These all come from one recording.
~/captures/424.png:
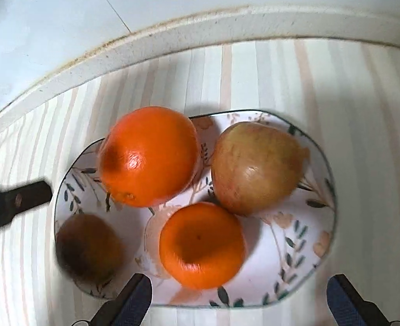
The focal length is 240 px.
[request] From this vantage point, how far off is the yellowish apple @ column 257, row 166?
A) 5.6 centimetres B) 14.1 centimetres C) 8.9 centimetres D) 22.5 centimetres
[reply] B
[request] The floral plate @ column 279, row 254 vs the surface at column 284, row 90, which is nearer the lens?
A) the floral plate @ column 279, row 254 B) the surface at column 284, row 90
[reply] A
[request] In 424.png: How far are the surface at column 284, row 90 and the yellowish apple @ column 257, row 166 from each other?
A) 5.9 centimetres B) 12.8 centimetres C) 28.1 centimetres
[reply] B
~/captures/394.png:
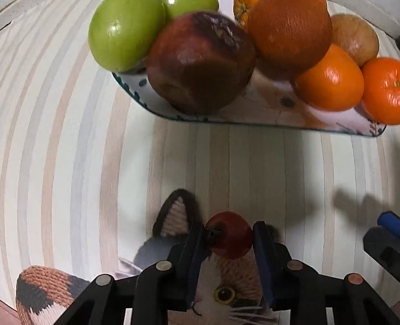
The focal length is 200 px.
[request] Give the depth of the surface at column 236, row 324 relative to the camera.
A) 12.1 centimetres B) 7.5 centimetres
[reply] A
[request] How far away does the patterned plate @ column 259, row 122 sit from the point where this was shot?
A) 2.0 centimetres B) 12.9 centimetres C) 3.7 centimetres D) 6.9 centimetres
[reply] B
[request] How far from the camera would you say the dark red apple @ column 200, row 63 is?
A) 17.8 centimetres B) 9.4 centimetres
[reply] B
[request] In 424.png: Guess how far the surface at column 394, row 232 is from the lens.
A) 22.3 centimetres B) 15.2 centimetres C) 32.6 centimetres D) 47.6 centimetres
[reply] B
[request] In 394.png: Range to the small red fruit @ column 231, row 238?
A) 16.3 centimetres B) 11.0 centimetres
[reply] B
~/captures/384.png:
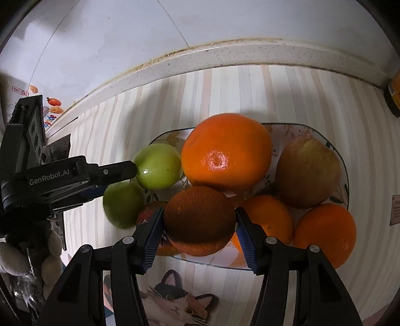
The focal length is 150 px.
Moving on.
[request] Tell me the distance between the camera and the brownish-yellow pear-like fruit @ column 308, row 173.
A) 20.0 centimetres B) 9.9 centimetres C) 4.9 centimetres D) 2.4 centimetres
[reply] B
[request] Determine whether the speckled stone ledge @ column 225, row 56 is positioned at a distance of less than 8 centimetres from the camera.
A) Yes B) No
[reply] B
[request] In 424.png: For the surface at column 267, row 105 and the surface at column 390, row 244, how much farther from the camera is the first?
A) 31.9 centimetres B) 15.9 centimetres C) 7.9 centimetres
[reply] C
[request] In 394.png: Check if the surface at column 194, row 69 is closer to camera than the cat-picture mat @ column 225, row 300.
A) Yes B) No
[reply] A
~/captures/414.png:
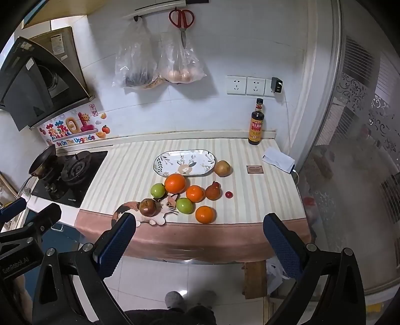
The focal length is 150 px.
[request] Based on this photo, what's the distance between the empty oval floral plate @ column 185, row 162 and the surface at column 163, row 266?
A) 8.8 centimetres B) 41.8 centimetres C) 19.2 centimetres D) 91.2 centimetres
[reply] D
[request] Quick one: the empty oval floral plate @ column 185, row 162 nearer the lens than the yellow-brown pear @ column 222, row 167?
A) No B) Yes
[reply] A
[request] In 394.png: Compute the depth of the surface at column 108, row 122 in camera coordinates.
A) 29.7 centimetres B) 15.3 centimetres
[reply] B
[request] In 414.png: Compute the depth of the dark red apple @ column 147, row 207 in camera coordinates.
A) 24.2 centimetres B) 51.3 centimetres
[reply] B
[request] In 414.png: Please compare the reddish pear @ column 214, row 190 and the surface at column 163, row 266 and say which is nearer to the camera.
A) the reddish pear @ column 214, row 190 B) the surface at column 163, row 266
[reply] A
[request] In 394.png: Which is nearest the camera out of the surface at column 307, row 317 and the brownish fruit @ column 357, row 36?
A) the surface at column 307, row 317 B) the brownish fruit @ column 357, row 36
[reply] A
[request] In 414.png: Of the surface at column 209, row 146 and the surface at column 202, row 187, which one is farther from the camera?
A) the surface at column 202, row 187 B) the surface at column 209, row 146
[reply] B
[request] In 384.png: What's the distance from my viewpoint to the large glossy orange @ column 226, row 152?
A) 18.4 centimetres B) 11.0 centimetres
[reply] B
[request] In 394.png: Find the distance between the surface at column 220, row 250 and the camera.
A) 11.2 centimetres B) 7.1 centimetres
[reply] A
